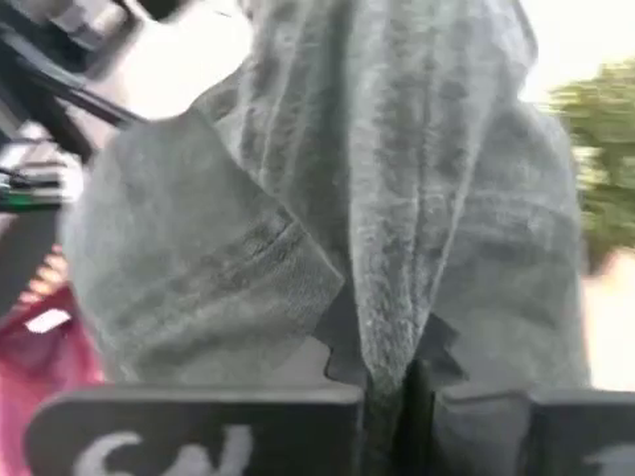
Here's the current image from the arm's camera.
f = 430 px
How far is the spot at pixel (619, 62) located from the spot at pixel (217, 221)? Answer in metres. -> They're about 0.353 metres apart.
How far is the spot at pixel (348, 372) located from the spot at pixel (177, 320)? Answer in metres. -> They're about 0.064 metres apart.
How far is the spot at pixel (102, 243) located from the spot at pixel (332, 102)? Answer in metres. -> They're about 0.077 metres apart.
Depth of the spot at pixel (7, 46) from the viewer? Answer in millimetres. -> Its depth is about 487 millimetres.
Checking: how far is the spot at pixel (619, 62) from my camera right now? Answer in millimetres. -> That's 320 millimetres.
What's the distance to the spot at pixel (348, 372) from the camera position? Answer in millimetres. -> Approximately 63 millimetres.
